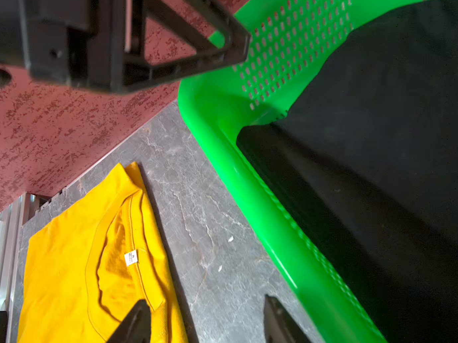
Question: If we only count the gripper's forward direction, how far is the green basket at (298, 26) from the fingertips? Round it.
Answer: About 20 centimetres, forward only.

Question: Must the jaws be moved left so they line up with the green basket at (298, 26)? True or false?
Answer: False.

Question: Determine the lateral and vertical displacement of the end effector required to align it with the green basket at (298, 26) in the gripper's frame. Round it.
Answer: It's 9 centimetres right and 12 centimetres up in the gripper's frame.

